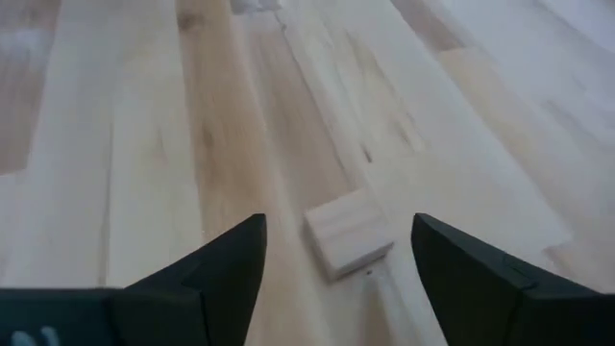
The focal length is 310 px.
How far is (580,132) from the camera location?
191 millimetres

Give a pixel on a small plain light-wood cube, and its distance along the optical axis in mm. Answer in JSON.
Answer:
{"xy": [348, 234], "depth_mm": 138}

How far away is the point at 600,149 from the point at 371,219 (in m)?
0.154

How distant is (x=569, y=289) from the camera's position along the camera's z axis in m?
0.059

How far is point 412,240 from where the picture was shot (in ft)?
0.350

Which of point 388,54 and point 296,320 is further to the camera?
point 388,54

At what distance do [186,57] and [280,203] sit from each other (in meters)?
0.137

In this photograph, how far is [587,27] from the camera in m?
0.250

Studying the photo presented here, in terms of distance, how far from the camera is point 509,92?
0.208 meters

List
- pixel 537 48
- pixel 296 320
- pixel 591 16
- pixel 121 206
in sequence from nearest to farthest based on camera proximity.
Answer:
pixel 296 320 < pixel 121 206 < pixel 537 48 < pixel 591 16

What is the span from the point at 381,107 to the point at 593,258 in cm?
13.3

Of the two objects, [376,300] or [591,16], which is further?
[591,16]

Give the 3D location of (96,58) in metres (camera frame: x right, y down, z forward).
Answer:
(-0.154, -0.083, 0.221)

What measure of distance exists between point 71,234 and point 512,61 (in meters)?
0.295

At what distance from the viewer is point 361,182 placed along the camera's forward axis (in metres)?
0.169

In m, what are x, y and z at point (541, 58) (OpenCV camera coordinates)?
(0.169, -0.086, 0.229)

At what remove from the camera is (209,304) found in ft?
0.199

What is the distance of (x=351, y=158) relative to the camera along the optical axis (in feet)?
0.583
